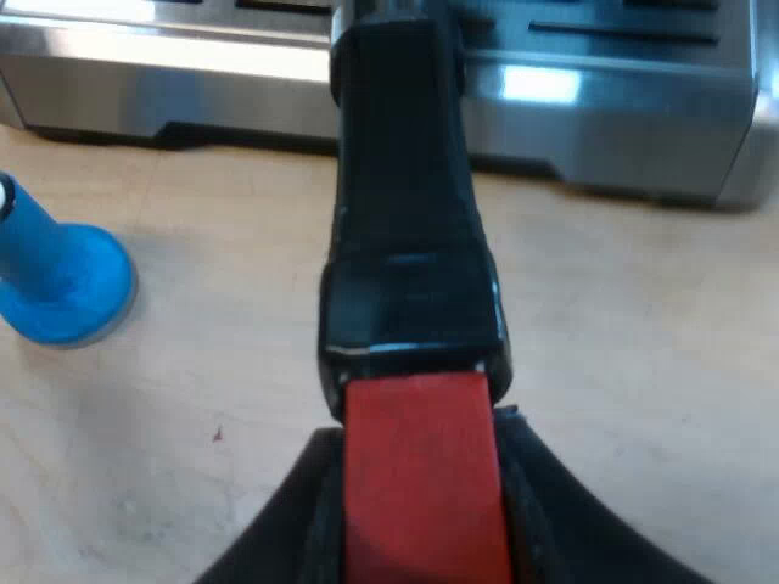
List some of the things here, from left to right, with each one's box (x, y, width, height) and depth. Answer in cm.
1. silver espresso machine: [0, 0, 779, 208]; 25.7 cm
2. blue coffee tamper: [0, 173, 136, 174]; 27.1 cm

